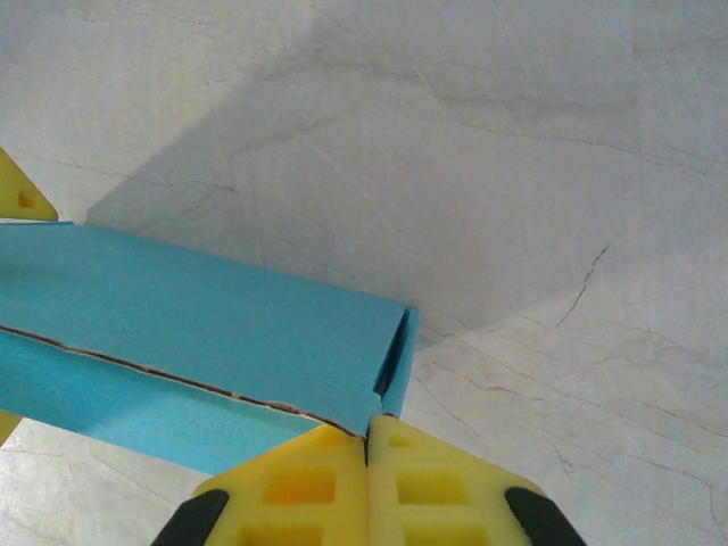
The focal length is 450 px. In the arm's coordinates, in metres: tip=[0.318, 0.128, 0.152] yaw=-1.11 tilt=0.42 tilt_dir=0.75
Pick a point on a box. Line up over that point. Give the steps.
Box: at (185, 357)
Going straight down, the gripper lands at: (397, 335)
Gap right in the image: about -0.050 m
Gap up in the image: about 0.012 m, after correcting for the viewing angle (in raw pixels, the point is below the landing spot)
Image right, in the arm's axes = (cos(yaw), sin(yaw)) = (cos(-1.11), sin(-1.11)) = (0.445, -0.896)
Image up, in the arm's axes = (-sin(yaw), cos(yaw)) = (0.896, 0.445)
Move = gap right * image right + gap up * image up = -0.050 * (0.445, -0.896) + 0.012 * (0.896, 0.445) = (-0.011, 0.050) m
New position = tip + move = (0.318, 0.128) + (-0.011, 0.050) = (0.307, 0.178) m
Distance to move = sqrt((-0.011)^2 + 0.050^2) = 0.051 m
Lined up to begin with (within 0.02 m)? 0.051 >= 0.02, so no
